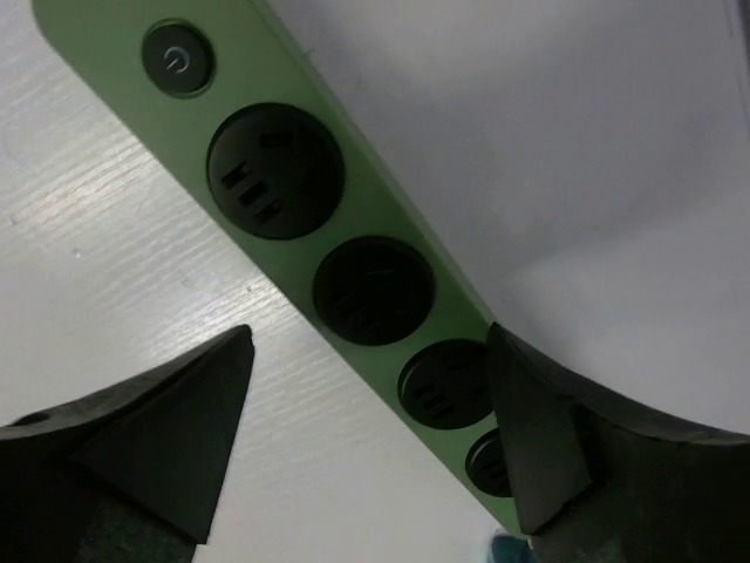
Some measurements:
As the wrist camera sees it, which direction, left or right, brings the gripper toward contact with the green power strip? Left.
Suppose the green power strip were carried across to the other side of the gripper. Would the gripper then be to the right of it, as the camera sees it? No.
